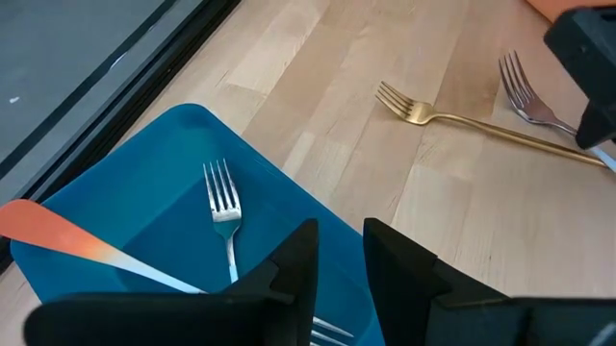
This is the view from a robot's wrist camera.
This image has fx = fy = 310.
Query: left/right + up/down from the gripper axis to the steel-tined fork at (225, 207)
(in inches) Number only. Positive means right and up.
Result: -2.9, -1.8
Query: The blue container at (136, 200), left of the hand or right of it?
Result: left
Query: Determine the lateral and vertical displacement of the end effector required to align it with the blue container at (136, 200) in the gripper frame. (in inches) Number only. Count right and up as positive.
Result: -5.2, -1.4
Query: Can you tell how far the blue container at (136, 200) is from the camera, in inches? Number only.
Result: 8.5
